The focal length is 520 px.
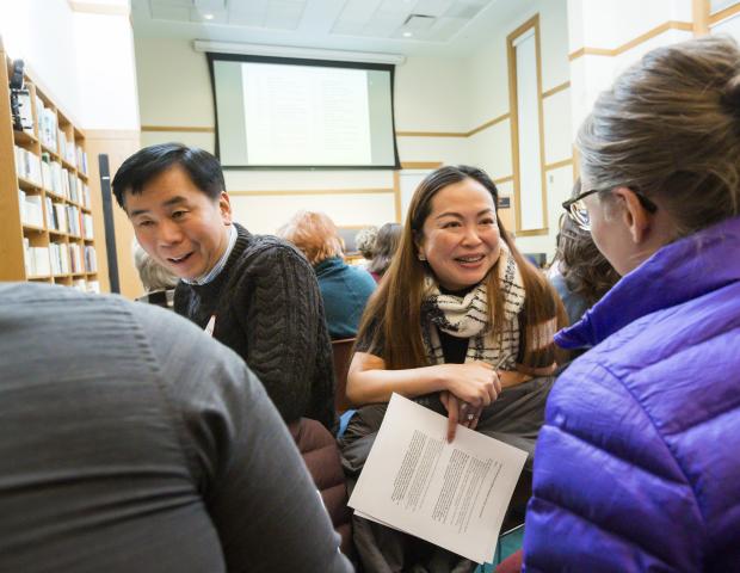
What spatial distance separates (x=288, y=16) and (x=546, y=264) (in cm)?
492

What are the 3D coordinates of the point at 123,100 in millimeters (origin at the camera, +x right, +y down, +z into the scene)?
(-2565, -1932, 5395)

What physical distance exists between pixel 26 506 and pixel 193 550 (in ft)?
0.39

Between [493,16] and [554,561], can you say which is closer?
[554,561]

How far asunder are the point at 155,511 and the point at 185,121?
8458 mm

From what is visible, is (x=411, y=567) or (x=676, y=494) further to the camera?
(x=411, y=567)

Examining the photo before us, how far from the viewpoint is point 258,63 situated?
8023 millimetres

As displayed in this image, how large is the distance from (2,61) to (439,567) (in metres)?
3.33

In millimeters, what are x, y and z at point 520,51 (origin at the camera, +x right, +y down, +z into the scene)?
(2321, -3606, 7969)

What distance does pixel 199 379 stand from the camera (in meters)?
0.41

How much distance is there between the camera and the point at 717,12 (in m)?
4.94

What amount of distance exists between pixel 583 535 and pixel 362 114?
8.66 meters

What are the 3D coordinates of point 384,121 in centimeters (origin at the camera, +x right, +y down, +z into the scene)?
(25, -279, 875)

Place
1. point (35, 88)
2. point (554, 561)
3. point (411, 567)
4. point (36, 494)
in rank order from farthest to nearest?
1. point (35, 88)
2. point (411, 567)
3. point (554, 561)
4. point (36, 494)

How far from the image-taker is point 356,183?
8.71 meters

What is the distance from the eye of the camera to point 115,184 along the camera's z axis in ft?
4.25

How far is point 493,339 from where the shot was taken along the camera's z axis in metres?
1.28

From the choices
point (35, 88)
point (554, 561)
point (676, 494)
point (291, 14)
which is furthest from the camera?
point (291, 14)

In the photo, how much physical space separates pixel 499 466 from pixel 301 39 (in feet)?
26.8

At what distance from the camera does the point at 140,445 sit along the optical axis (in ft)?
1.23

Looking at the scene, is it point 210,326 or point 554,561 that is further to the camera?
point 210,326

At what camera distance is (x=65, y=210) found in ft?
14.1

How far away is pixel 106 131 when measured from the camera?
17.6 ft
